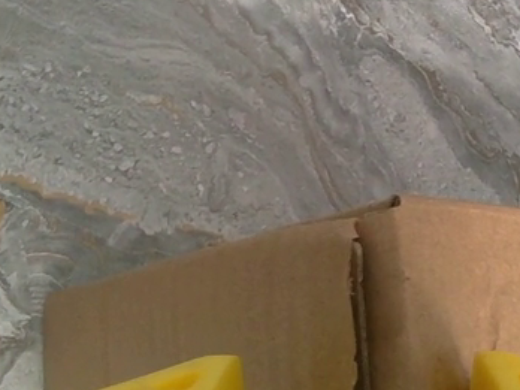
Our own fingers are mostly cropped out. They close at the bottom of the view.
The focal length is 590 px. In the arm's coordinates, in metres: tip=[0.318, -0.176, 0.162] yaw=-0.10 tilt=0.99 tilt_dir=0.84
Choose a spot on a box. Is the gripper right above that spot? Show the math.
Box: at (357, 316)
Going straight down, the gripper lands at: (354, 387)
Error right in the picture ≈ -0.002 m
Error up in the picture ≈ 0.011 m
Picture right, in the arm's axes = (cos(yaw), sin(yaw)) = (cos(-0.10), sin(-0.10)) = (0.995, -0.100)
Picture up, in the arm's axes = (-sin(yaw), cos(yaw)) = (0.100, 0.995)
Move = error right × picture right + error up × picture up = -0.002 × (0.995, -0.100) + 0.011 × (0.100, 0.995) = (-0.001, 0.011) m
Goal = tip + move = (0.318, -0.176) + (-0.001, 0.011) = (0.317, -0.165) m
Distance to move = √((-0.001)² + 0.011²) = 0.011 m
Lined up (within 0.02 m)? 0.011 < 0.02, so yes
